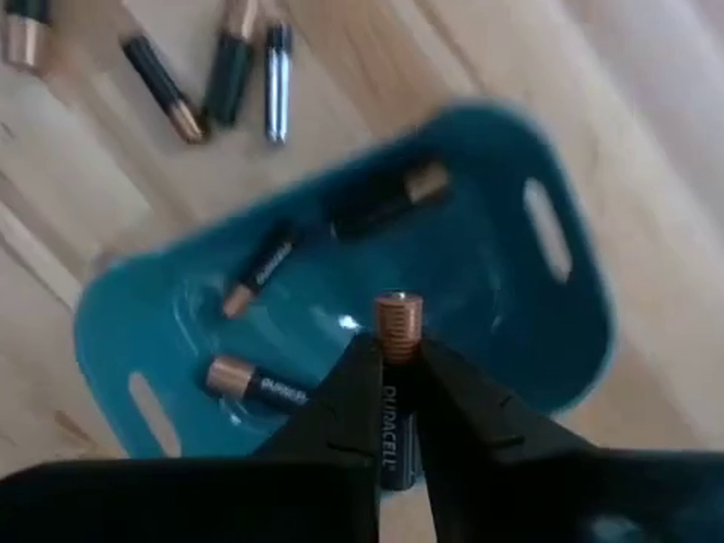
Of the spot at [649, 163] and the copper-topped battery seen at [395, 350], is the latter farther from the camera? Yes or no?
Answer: no
